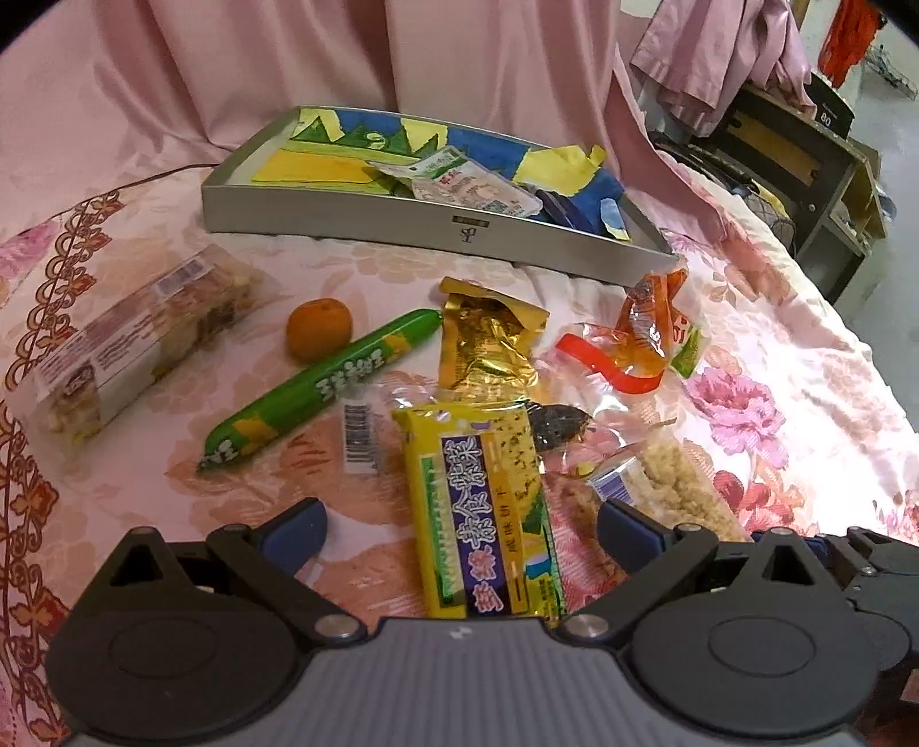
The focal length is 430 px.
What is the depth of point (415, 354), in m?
0.217
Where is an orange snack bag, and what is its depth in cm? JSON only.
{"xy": [649, 334], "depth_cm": 23.2}
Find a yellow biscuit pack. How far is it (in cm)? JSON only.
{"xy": [483, 512], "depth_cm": 15.3}
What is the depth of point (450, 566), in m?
0.142
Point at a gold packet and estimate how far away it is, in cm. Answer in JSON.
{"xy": [489, 345], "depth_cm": 22.0}
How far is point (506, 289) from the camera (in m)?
0.269
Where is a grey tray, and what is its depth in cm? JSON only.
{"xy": [402, 222], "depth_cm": 25.5}
